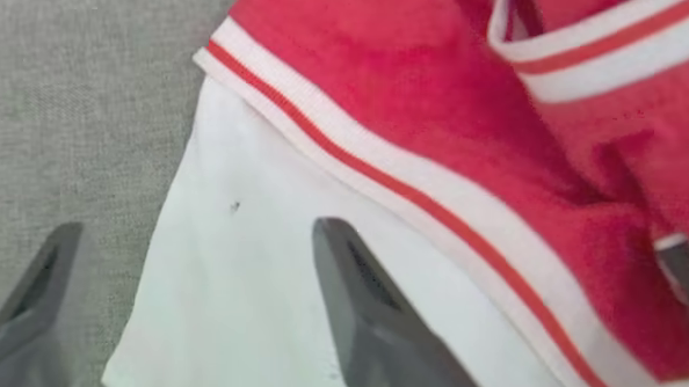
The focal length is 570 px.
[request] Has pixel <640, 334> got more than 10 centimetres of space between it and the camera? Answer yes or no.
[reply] yes
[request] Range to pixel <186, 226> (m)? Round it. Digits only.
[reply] 0.16
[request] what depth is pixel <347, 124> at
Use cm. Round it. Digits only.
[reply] 16
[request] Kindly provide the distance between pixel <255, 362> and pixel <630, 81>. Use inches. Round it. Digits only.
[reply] 4
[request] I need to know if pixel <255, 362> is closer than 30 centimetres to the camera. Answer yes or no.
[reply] yes
